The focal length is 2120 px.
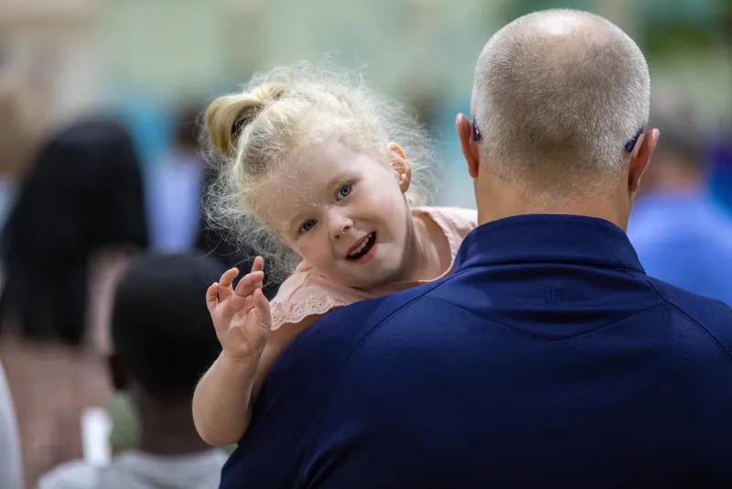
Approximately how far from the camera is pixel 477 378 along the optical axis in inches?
113

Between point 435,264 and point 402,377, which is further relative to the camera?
point 435,264

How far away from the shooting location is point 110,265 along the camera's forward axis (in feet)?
32.1

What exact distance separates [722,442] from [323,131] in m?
1.33

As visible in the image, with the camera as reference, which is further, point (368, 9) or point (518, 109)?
point (368, 9)

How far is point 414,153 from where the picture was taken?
4.41m

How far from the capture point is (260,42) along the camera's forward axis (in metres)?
19.8

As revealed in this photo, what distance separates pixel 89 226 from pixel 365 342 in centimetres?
691

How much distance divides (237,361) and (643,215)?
14.7ft

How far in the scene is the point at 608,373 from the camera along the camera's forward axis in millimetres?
2832

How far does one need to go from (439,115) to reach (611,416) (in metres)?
14.0

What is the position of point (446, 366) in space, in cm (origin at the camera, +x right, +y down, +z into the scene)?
(11, 17, 288)

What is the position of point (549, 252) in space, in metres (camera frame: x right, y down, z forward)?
(0.26, 0.01, 2.98)

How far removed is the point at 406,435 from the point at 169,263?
7.93 ft

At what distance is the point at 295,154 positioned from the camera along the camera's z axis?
3.86 metres

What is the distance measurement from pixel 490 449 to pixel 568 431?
105 mm

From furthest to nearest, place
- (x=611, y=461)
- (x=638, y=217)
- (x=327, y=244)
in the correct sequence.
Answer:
(x=638, y=217) > (x=327, y=244) > (x=611, y=461)

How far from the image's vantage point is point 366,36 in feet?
62.4

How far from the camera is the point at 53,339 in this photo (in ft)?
26.3

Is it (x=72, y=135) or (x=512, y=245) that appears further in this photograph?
(x=72, y=135)

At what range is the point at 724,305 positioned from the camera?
2979mm

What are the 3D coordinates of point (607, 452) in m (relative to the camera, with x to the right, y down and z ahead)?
(0.32, 0.27, 2.80)

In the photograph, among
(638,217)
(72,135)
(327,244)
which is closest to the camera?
(327,244)
